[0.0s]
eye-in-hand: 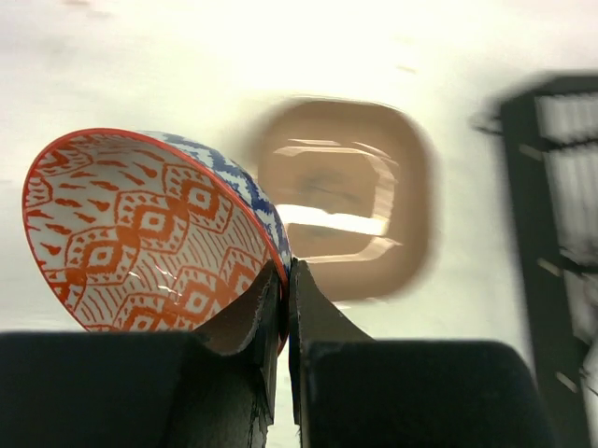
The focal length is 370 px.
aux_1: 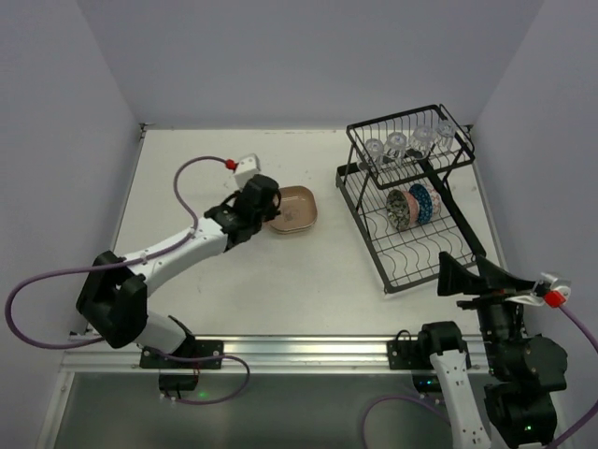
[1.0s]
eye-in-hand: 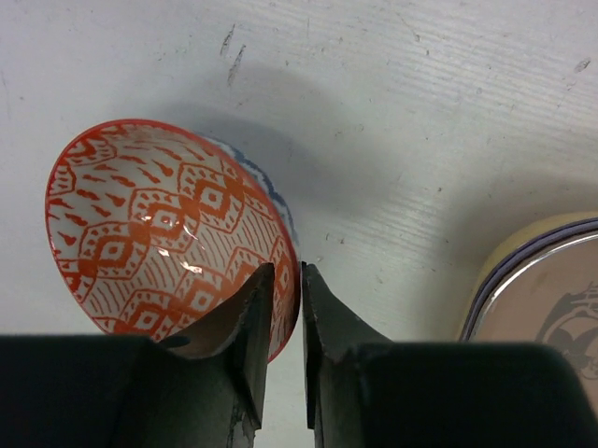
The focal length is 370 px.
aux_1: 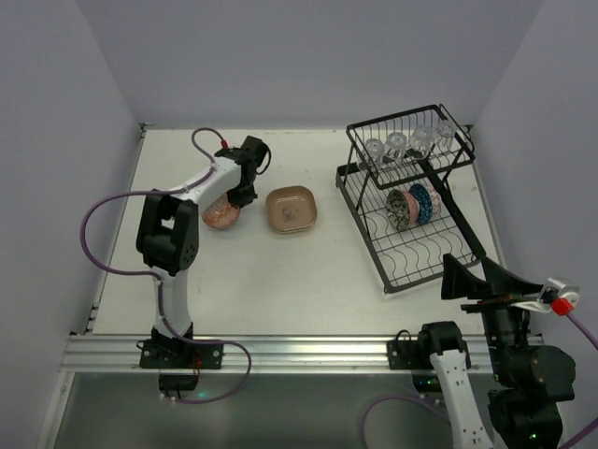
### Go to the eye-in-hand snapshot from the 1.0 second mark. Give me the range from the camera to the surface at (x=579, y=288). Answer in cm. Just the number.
16.9

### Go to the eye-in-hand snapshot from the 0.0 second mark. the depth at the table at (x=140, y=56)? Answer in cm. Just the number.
26.3

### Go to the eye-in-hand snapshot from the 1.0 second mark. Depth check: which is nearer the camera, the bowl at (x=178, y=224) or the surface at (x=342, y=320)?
surface at (x=342, y=320)

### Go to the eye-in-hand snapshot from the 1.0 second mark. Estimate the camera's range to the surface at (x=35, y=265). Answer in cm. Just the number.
24.0

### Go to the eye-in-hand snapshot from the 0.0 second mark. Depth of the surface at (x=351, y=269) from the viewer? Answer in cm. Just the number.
29.4

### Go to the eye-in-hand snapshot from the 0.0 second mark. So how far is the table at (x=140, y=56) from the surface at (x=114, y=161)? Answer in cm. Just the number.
15.8

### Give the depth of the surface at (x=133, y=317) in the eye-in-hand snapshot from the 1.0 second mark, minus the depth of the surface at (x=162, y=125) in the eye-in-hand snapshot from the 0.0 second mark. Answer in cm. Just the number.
-9.0

